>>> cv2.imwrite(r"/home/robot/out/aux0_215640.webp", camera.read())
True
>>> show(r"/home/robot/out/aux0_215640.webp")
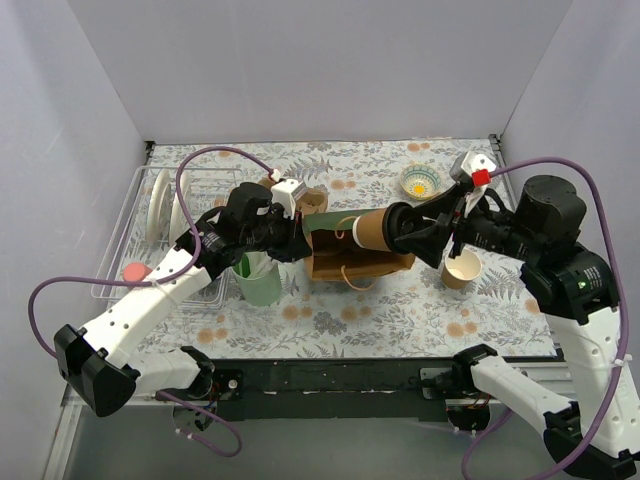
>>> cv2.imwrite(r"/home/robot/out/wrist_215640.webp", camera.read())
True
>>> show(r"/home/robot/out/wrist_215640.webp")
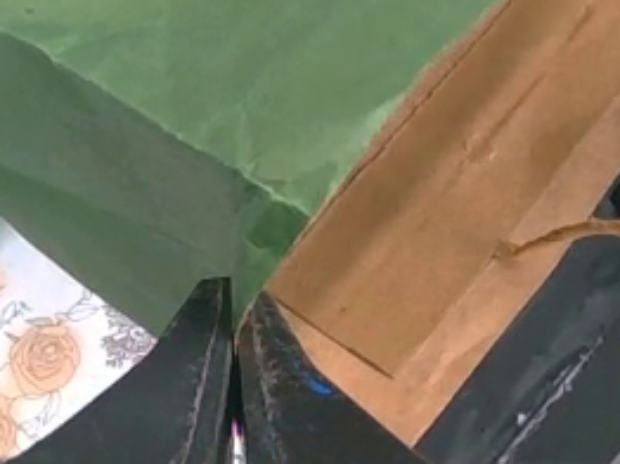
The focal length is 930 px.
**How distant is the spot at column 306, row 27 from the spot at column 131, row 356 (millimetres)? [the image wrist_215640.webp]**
Looks like 279 millimeters.

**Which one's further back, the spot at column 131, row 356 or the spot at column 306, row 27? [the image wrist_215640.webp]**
Looks like the spot at column 131, row 356.

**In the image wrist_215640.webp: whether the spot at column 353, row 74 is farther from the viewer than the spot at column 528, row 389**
Nope

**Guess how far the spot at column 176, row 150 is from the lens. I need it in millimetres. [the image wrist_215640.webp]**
The camera is 110 millimeters from the spot at column 176, row 150.

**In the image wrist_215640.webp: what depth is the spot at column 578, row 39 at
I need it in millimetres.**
The camera is 249 millimeters from the spot at column 578, row 39.

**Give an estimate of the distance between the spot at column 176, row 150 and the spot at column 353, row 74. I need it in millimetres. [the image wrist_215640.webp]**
Just about 23 millimeters.

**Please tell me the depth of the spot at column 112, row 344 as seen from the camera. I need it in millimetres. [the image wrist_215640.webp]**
367 millimeters or so.

